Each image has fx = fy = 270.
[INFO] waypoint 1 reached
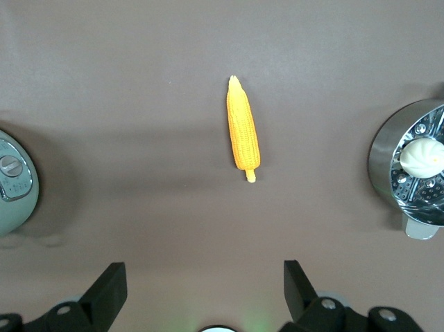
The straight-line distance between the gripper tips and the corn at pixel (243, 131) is three hundred fifty-five millimetres.
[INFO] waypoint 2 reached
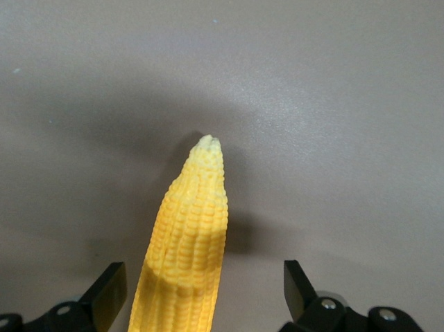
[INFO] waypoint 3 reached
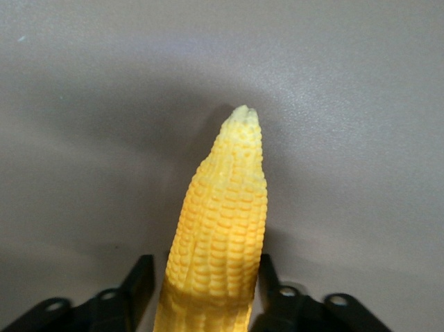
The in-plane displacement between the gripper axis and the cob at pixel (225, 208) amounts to eleven millimetres to the right and forty-eight millimetres up.
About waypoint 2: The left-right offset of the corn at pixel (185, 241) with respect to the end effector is eight millimetres to the left.
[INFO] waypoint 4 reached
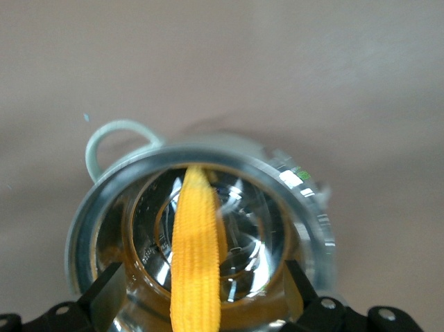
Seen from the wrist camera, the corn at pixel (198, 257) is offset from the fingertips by ten millimetres to the left.
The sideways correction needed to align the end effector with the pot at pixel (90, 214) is one hundred two millimetres to the left.
